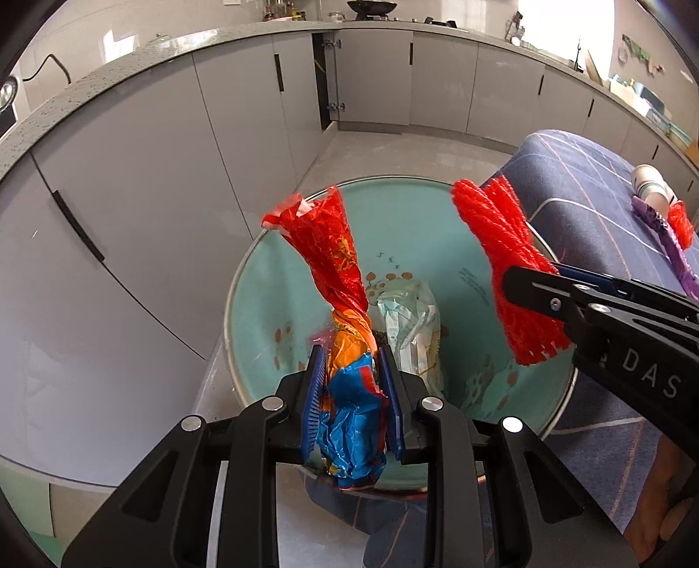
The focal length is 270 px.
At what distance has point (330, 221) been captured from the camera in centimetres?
11.9

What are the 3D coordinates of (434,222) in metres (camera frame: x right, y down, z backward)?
(0.076, -0.059, -0.229)

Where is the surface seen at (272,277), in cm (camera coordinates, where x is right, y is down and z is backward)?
(-5.6, -0.8, -19.2)

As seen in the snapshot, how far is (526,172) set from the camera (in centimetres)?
21.3

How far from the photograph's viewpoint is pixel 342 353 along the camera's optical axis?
0.382 feet

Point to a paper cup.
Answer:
(651,185)

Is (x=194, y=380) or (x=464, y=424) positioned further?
(x=194, y=380)

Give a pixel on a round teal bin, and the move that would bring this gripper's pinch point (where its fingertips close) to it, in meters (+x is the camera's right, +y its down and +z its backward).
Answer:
[270,279], offset (-0.057, -0.041, -0.058)

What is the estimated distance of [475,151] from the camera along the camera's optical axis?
1.46 m

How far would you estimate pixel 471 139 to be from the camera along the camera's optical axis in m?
1.47

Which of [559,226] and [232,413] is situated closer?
[559,226]

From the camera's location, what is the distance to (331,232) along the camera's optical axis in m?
0.12

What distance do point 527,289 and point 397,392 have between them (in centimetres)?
7.5

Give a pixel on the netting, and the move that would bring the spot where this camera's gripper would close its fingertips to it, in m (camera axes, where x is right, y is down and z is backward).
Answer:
(507,258), offset (0.081, -0.050, 0.009)

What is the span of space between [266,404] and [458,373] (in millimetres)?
262

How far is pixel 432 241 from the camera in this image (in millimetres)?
248

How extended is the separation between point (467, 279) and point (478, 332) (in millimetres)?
57

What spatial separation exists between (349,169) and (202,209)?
0.93m

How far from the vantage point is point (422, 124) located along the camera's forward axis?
1.47 metres

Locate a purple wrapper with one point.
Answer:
(672, 244)

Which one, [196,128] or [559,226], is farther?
[196,128]
